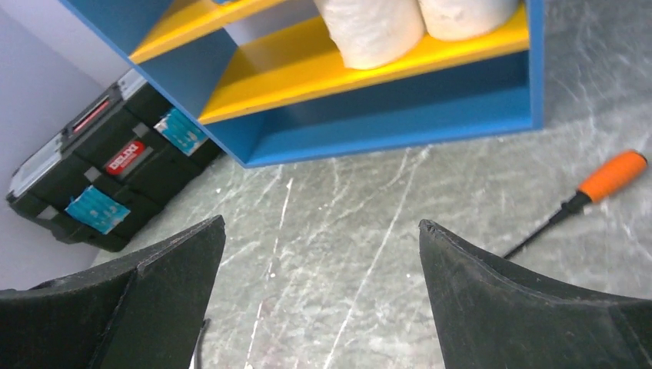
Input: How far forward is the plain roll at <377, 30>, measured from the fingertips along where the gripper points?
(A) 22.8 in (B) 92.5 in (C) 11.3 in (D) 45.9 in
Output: C
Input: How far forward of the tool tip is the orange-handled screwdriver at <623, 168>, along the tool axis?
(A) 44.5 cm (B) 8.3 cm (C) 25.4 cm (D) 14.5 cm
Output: D
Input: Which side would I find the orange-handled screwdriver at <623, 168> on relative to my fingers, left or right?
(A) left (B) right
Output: B
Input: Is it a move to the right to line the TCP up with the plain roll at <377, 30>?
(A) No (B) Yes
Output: B
